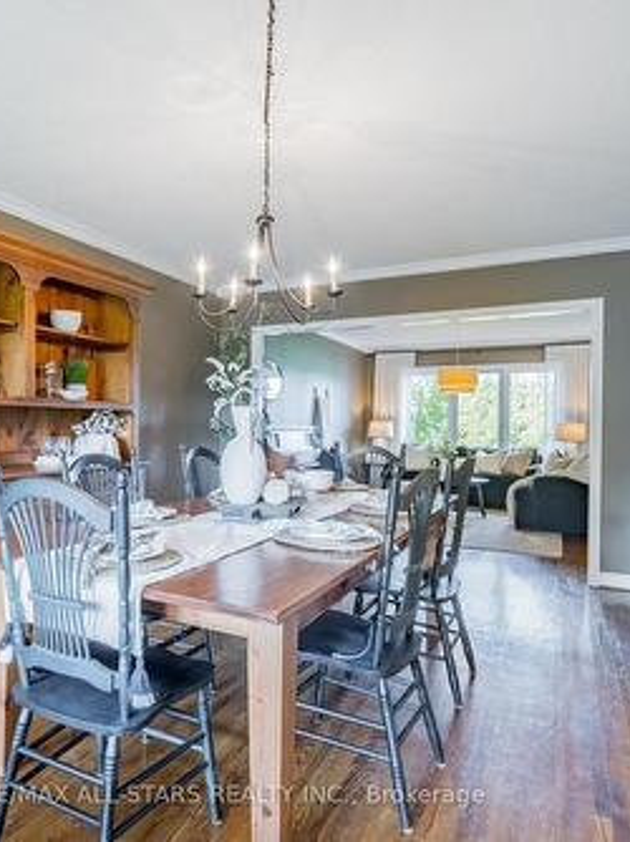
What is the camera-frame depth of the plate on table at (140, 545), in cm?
176.8
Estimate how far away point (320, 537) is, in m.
2.008
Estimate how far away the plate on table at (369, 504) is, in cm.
283.7
